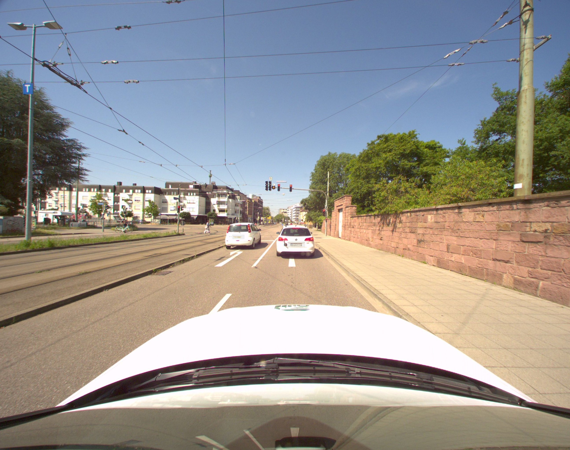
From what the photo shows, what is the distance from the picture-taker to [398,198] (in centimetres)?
973

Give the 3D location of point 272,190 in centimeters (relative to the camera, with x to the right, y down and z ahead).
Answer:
(-198, -387, 2512)

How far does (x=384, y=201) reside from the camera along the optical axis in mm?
10281

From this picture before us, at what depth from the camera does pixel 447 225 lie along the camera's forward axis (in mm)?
6376

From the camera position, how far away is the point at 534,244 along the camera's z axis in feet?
13.5

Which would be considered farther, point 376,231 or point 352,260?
point 376,231

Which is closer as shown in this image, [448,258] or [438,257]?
[448,258]

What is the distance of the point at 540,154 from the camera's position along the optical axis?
15.7 m

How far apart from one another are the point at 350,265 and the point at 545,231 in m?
4.39

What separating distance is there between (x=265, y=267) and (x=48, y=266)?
6.82 m

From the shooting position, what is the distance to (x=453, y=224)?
6.18 meters

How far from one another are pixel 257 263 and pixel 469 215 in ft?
22.1

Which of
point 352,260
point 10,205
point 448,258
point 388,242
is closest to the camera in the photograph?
point 448,258

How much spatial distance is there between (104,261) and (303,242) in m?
7.44

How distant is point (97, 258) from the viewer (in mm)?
8366

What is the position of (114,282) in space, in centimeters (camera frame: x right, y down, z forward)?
(-433, 144, 527)

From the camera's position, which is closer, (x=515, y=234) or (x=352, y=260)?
(x=515, y=234)

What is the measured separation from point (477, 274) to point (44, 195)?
46877mm

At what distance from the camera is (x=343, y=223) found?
18653mm

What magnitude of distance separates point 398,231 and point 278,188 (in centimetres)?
1717

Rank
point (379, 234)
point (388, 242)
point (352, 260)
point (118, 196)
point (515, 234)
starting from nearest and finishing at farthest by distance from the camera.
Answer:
point (515, 234) → point (352, 260) → point (388, 242) → point (379, 234) → point (118, 196)

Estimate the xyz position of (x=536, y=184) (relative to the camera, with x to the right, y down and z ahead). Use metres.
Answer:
(20.52, -3.19, 17.69)

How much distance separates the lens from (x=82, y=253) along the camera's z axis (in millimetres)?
9248
